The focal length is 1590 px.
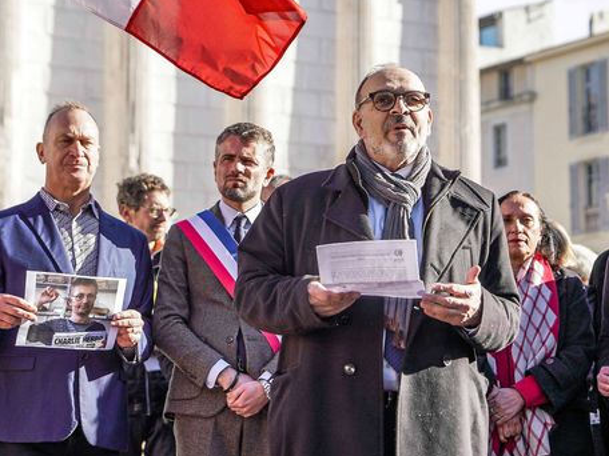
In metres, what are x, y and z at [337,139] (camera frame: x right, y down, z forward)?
(0.54, -1.45, 26.06)

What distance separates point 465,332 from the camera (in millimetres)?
5415

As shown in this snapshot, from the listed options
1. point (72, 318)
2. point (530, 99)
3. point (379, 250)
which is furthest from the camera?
point (530, 99)

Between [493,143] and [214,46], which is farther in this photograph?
[493,143]

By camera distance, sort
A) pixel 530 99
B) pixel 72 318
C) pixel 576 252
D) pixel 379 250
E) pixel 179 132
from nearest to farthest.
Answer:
pixel 379 250, pixel 72 318, pixel 576 252, pixel 179 132, pixel 530 99

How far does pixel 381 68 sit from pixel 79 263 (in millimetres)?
1776

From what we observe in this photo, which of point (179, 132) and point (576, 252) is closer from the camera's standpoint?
point (576, 252)

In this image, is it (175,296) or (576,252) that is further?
(576,252)

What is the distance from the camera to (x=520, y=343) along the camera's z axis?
24.0ft

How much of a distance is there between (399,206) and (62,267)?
1.75m

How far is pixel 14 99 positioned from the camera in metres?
23.5

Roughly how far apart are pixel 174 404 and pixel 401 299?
1913 mm

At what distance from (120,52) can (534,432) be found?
59.3 feet

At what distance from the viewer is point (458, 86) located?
26991mm

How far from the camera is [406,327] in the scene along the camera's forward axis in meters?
5.47

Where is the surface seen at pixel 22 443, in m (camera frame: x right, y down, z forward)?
(-1.13, 0.86, 6.42)

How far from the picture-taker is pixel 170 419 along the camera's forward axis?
23.8ft

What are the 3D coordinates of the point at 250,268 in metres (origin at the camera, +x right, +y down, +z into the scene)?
(-0.19, 0.15, 5.70)

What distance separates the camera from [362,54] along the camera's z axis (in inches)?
1013

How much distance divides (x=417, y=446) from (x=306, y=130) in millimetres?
20728

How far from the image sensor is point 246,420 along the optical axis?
6929 mm

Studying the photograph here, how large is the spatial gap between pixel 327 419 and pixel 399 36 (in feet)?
71.3

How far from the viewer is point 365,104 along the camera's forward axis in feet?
18.5
